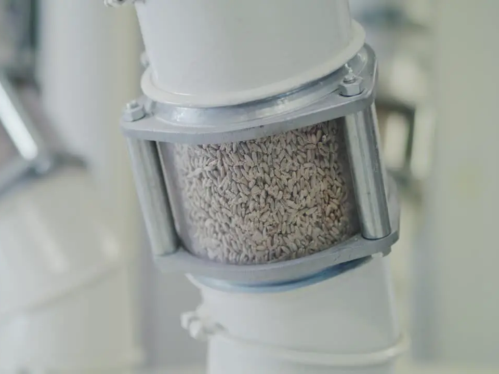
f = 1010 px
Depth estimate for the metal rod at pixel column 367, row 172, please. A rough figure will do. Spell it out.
seventy centimetres
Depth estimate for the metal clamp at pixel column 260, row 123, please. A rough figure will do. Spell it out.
sixty-nine centimetres
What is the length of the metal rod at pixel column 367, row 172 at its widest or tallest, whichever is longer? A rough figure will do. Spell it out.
nine centimetres
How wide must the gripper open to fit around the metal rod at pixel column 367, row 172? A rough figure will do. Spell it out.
two centimetres
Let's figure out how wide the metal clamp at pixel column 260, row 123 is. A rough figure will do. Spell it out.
seventeen centimetres
